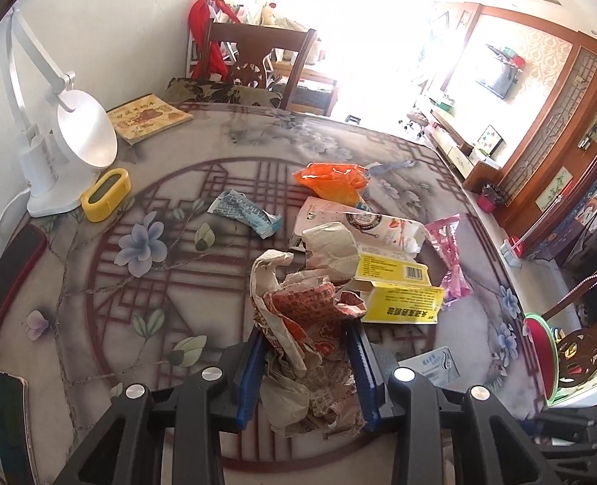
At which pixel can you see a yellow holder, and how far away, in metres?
(107, 194), 0.271 metres

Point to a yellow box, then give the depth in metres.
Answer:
(397, 288), 0.234 metres

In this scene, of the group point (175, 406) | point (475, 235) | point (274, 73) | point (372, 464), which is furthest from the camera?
point (274, 73)

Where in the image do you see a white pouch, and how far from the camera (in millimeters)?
(364,226), 302 millimeters

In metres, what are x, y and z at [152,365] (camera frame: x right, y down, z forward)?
(-0.136, 0.109, 0.193)

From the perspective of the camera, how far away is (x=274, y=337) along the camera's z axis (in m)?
0.087

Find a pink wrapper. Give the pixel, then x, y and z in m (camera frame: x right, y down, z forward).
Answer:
(450,247), at (0.210, 0.004, 0.318)

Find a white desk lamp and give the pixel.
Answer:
(75, 146)

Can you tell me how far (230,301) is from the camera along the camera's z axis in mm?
253

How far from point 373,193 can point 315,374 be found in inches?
15.06

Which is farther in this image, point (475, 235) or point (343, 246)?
point (475, 235)

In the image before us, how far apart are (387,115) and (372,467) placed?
367.7 cm

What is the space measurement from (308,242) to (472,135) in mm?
3466

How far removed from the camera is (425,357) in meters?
0.200

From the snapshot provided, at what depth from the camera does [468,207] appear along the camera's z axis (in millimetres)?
495

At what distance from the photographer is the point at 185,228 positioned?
29.9 centimetres

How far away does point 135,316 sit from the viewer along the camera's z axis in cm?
21.7

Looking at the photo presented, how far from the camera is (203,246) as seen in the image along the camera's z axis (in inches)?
11.39

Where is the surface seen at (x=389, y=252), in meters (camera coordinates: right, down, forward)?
(0.114, 0.012, 0.312)

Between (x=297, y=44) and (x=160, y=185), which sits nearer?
(x=160, y=185)

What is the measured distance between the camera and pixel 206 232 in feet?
0.992

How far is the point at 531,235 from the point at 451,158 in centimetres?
128.0

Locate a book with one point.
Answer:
[149,118]
